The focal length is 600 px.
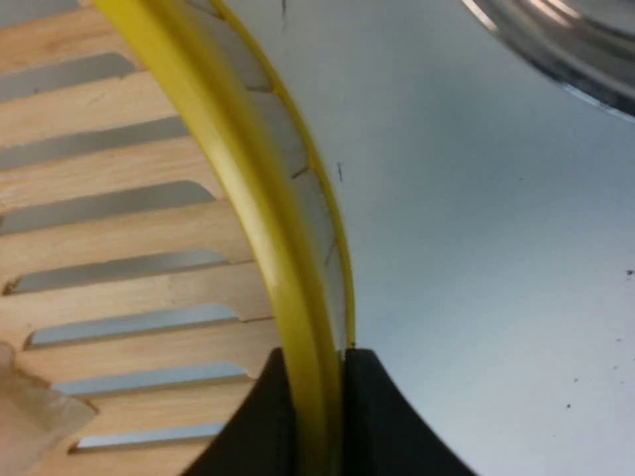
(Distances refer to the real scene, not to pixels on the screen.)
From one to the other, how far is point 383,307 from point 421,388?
0.038m

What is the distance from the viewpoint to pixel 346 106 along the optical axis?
0.735 ft

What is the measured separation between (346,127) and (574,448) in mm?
160

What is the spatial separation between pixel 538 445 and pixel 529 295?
2.54 inches

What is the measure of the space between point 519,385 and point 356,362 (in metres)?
0.156

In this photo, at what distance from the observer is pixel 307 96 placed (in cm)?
22.5

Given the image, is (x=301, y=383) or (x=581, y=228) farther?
(x=581, y=228)

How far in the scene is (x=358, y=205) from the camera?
0.231 meters

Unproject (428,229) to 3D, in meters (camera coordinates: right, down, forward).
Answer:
(0.043, -0.003, 0.230)

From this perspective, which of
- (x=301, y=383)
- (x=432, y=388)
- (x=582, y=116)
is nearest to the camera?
(x=301, y=383)

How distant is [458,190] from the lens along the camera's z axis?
0.226 m

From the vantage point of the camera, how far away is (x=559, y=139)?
0.218m

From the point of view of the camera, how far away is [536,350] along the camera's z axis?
0.777ft

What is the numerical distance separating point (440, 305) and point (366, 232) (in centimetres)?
4.1

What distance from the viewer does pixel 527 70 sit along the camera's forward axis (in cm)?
21.5

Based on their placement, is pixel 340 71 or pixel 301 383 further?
pixel 340 71

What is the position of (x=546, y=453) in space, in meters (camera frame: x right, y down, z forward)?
(0.094, 0.088, 0.246)

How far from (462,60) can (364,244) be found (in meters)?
0.076

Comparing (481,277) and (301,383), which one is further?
(481,277)

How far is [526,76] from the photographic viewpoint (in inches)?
8.49

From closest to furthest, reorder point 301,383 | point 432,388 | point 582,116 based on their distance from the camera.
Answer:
point 301,383
point 582,116
point 432,388

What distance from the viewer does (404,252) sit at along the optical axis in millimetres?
233

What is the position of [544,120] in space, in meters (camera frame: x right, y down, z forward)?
(0.082, -0.042, 0.218)
